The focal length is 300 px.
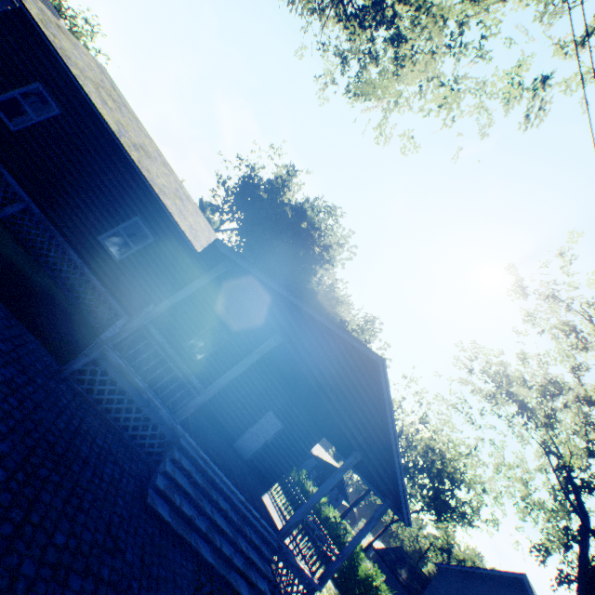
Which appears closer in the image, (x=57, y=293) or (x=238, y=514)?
(x=238, y=514)

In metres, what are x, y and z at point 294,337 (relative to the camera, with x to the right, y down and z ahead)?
(-0.09, 1.18, 8.68)

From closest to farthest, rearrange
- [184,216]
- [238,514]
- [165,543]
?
[165,543]
[238,514]
[184,216]

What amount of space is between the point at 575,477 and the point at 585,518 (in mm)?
3013

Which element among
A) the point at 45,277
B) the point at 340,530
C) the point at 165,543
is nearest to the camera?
the point at 165,543

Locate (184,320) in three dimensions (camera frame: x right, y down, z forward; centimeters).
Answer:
(-461, 93, 1214)

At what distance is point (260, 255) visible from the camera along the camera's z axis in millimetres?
47938

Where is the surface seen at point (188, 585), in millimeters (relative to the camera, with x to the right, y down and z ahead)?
(-2022, 5327, 5508)

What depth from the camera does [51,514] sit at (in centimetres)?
394

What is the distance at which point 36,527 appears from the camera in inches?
143

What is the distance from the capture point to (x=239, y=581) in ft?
23.0

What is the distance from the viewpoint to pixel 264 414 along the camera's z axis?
1376 cm

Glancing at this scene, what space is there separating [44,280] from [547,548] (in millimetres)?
26458

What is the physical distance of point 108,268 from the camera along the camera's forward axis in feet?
36.0

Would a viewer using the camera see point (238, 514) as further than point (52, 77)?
No

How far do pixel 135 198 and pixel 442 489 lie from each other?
50.7m

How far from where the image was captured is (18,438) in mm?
4301

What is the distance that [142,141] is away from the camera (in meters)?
13.0

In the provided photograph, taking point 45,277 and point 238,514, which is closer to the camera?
point 238,514

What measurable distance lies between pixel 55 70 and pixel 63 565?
1379 cm

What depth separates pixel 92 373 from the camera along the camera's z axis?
311 inches

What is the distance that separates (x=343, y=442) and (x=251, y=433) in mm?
4680

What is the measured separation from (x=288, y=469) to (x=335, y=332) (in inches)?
371
